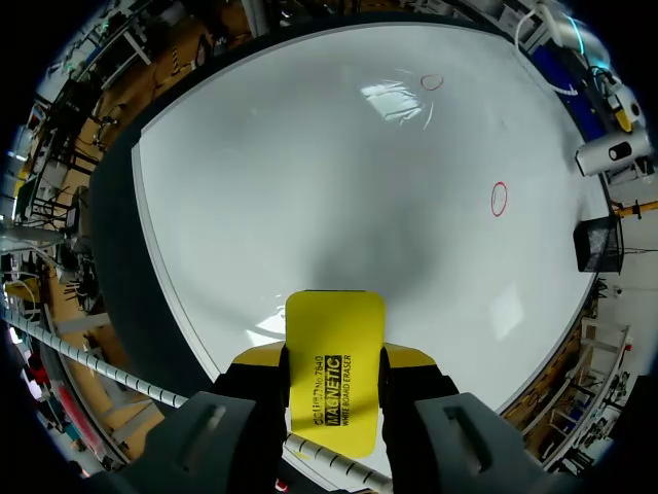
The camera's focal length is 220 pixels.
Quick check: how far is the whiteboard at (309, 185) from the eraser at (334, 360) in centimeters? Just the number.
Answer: 13.7
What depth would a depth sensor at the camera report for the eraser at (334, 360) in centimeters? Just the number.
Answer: 8.8
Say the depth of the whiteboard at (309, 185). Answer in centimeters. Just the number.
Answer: 17.5
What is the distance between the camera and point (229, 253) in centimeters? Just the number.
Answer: 17.2
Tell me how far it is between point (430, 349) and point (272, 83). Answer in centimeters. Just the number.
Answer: 31.7
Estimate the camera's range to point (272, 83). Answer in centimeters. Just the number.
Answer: 18.0
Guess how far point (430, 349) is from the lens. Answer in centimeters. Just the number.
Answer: 17.1
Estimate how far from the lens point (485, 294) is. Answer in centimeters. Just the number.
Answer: 17.4
